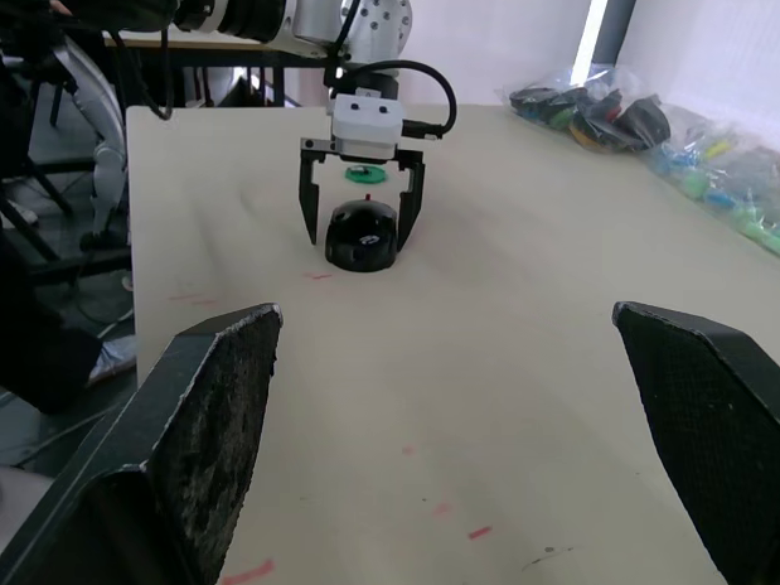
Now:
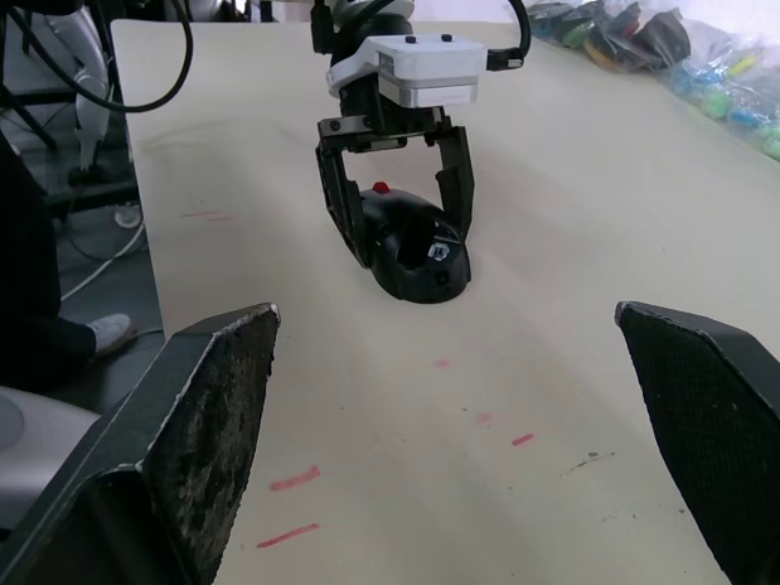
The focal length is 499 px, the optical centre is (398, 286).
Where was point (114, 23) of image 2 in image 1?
[129, 109]
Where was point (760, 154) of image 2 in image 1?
[735, 234]
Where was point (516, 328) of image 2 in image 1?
[482, 414]
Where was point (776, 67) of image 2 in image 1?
[747, 153]
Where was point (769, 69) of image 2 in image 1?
[740, 155]
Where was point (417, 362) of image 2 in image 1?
[382, 449]
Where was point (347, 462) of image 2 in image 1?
[302, 554]
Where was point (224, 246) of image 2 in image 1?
hidden
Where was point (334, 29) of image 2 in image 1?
moved
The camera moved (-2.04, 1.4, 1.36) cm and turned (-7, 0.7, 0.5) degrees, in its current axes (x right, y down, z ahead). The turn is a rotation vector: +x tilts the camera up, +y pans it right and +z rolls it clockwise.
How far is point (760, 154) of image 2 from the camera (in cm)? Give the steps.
Match in image 1: (735, 234)
Lens distortion: small
With the camera's turn undone = (735, 234) rotated by (7, -0.7, -0.5) degrees = (732, 169)
Parallax in x = 732 - 760 = -28 px
Pixels from centre = 732 - 398 = 334 px
Depth = (focal length * move right - pixels from centre * move ahead) / parallax = (499 * (-2.04) - 334 * 1.36) / (-28) = (-1017.96 - 454.24) / (-28) = -1472.2 / (-28) = 52.6 cm
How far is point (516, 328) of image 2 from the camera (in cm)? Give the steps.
Match in image 1: (482, 414)
Lens distortion: small
With the camera's turn undone = (482, 414) rotated by (7, -0.7, -0.5) degrees = (475, 350)
Parallax in x = 475 - 516 = -41 px
Pixels from centre = 475 - 398 = 77 px
Depth = (focal length * move right - pixels from centre * move ahead) / parallax = (499 * (-2.04) - 77 * 1.36) / (-41) = (-1017.96 - 104.72) / (-41) = -1122.68 / (-41) = 27.4 cm
